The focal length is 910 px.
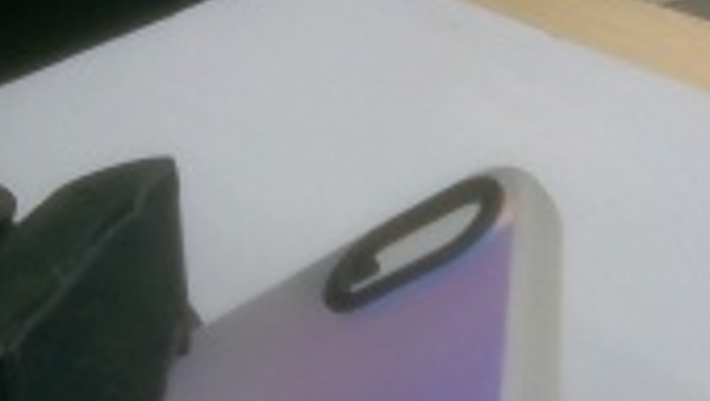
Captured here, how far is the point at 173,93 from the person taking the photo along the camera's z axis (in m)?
0.468

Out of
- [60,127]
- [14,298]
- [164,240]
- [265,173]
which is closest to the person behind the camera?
[14,298]

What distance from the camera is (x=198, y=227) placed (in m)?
0.380

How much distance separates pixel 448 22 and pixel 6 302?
447 millimetres

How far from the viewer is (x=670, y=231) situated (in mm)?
339

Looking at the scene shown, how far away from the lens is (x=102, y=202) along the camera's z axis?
88 mm

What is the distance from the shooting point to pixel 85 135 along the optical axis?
0.446m

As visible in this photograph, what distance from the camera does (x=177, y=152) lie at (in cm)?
42.6

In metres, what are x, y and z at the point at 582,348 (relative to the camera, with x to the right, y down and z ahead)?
(0.076, 0.049, 0.300)

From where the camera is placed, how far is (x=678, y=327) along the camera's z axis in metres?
0.301

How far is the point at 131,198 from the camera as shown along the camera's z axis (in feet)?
0.291

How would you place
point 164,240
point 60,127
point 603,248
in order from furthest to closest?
point 60,127 → point 603,248 → point 164,240

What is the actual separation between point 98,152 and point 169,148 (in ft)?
0.110

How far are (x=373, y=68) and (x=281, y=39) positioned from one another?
6.5cm

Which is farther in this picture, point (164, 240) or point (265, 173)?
point (265, 173)

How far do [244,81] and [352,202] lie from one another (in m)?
0.122

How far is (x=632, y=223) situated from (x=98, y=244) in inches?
11.64

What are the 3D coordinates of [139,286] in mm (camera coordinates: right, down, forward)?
(-20, 8, 88)

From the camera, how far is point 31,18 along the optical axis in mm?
1010

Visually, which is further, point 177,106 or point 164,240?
point 177,106

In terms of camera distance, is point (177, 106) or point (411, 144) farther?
point (177, 106)

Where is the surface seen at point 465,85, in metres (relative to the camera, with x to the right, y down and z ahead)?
(0.055, -0.057, 0.443)

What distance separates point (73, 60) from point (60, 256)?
0.461 metres
